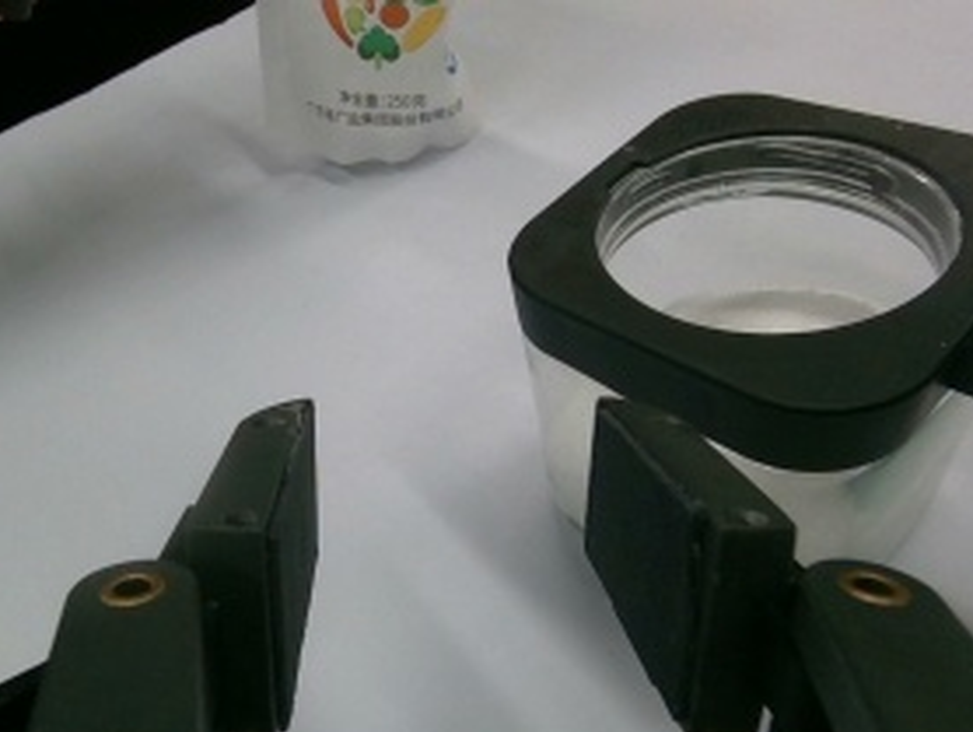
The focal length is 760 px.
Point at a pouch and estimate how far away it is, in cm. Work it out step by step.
Location: (372, 82)
Edges: (264, 82), (467, 82)
Size in the image = 467 − 264 = 203 px
Actual size ≈ 8.5 cm
Depth = focal length × actual size ÷ size in the image = 760 × 8.5 ÷ 203 = 31.8 cm
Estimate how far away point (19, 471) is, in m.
0.260
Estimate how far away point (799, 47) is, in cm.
31.5
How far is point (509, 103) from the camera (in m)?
0.342
